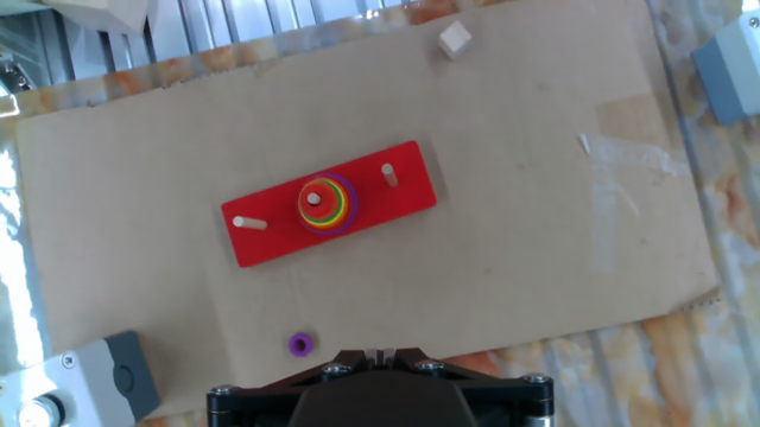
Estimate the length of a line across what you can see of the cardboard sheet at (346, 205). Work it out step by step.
Physical size ≈ 58.3 cm
Edge pixels: (37, 267), (681, 139)
Size in pixels = √((681 − 37)² + (267 − 139)²) = 657 px
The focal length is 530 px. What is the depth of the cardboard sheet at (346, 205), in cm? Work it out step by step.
Depth = focal length × physical size / size in pixels = 530 × 58.3 / 657 = 47.0 cm
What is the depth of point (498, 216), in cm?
46.5
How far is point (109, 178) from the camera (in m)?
0.492
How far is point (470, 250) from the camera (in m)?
0.465
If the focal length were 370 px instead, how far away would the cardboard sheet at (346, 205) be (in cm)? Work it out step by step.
Depth = focal length × physical size / size in pixels = 370 × 58.3 / 657 = 32.8 cm
